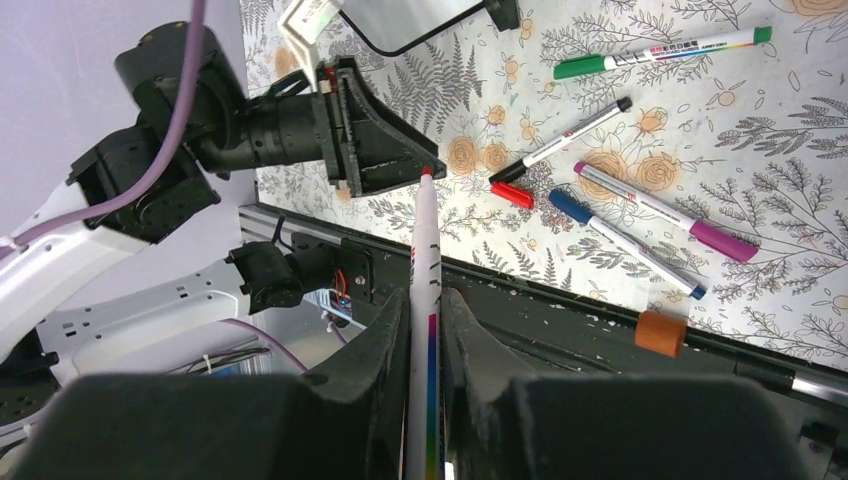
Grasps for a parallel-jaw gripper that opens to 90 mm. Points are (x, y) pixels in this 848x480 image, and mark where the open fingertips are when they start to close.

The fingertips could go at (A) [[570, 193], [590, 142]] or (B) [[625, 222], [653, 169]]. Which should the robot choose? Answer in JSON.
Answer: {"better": "B", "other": "slips"}

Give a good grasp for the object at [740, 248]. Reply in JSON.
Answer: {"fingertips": [[646, 223], [668, 186]]}

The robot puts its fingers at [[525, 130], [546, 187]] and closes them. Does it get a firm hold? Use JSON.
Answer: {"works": true}

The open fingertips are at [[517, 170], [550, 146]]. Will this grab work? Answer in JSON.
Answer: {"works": false, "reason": "too_narrow"}

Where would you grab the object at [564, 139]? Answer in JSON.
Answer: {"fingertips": [[529, 135], [550, 176]]}

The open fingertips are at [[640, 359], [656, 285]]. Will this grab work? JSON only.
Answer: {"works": true}

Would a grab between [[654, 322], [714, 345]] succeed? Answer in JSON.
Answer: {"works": false, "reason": "finger_hits_object"}

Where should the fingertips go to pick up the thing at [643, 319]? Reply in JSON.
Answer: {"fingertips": [[660, 355], [671, 301]]}

